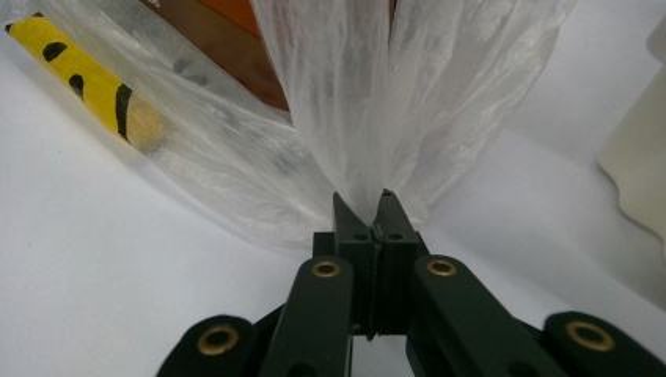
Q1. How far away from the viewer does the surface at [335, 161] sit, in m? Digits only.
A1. 0.090

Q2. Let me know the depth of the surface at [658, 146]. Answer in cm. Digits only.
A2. 9.9

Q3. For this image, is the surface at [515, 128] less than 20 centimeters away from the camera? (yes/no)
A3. Yes

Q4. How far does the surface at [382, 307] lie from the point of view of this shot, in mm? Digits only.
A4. 74

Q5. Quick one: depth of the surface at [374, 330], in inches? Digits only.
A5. 3.0

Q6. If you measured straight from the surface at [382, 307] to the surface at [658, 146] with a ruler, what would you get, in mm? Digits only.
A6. 96

